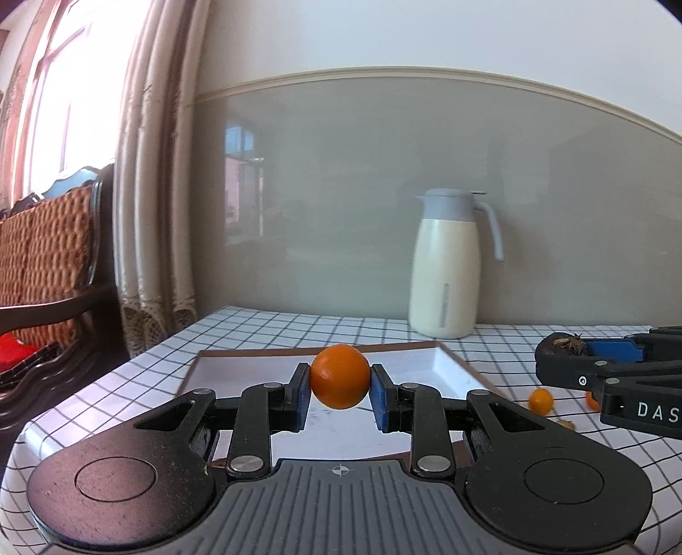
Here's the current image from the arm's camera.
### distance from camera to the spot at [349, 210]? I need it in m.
About 0.667 m

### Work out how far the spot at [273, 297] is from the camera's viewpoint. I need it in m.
About 0.739 m

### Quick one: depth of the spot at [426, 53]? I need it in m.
About 0.562 m

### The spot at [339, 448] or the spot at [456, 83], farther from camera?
The spot at [456, 83]

